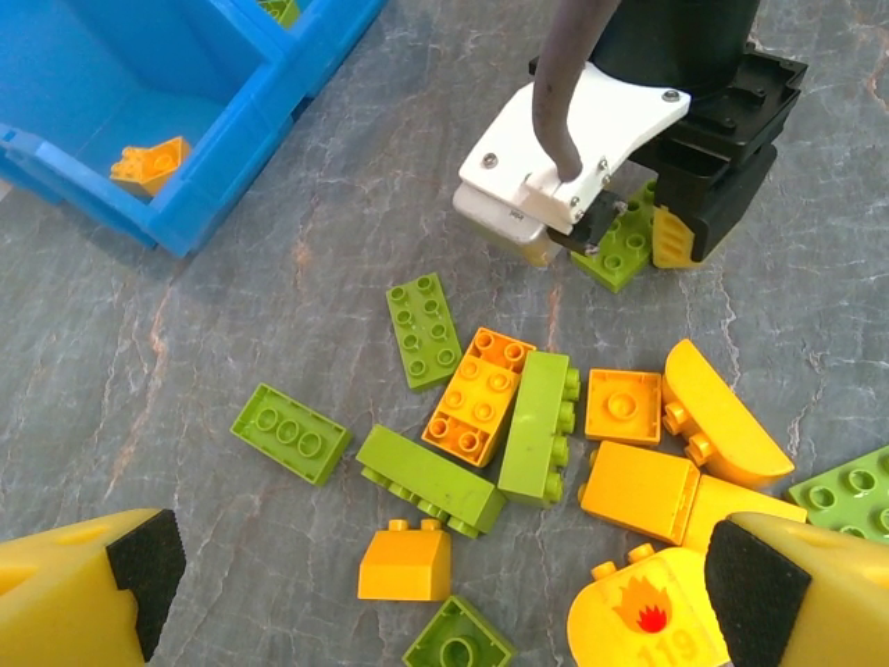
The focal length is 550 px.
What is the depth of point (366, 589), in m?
0.224
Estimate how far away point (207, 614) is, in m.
0.271
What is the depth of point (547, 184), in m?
0.179
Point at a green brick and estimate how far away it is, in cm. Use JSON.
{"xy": [285, 430], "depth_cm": 29.4}
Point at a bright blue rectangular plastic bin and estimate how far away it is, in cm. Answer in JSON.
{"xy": [103, 77], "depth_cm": 47.6}
